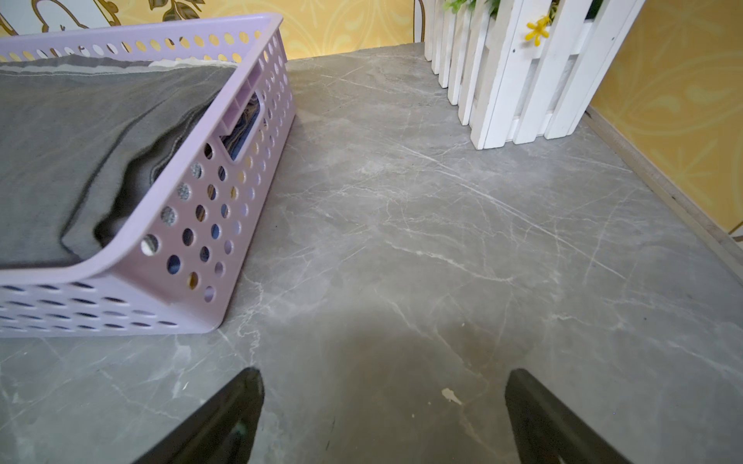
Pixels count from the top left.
1. For the fingers to point straight at the lilac perforated basket located at column 120, row 294, how much horizontal and vertical travel is needed? Tell me briefly.
About 10.7 centimetres to the left and 1.9 centimetres up.
2. Report the horizontal and vertical correction that brings the gripper in line with the grey cloth located at column 91, row 113. Tell me briefly.
Approximately 19.3 centimetres to the left and 7.7 centimetres up.
3. would 20 centimetres of forward travel leave the gripper short of the grey cloth located at column 91, row 113
Reply YES or NO.
NO.
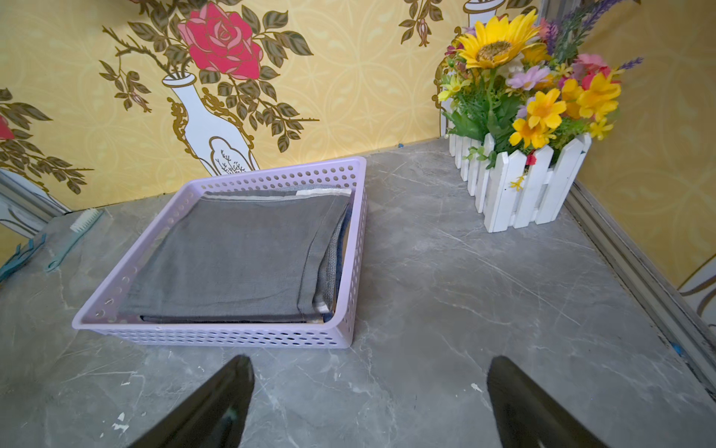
4. would 27 centimetres of forward travel leave the gripper short of the lilac perforated basket located at column 98, row 318
Reply YES or NO.
NO.
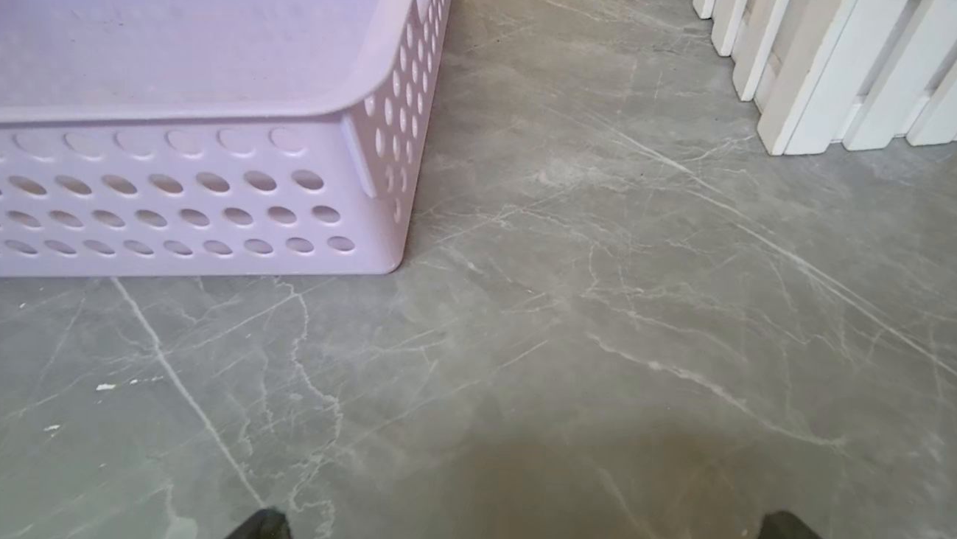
5. would 21 centimetres of forward travel leave the gripper short of the lilac perforated basket located at column 118, row 24
Reply YES or NO.
YES.
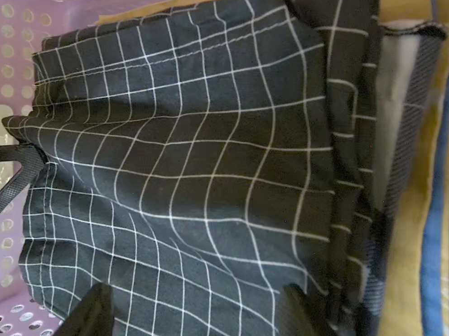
6. would 8.3 centimetres of forward travel leave the gripper short of the black checked cloth located at column 200, row 121
Reply YES or NO.
NO.
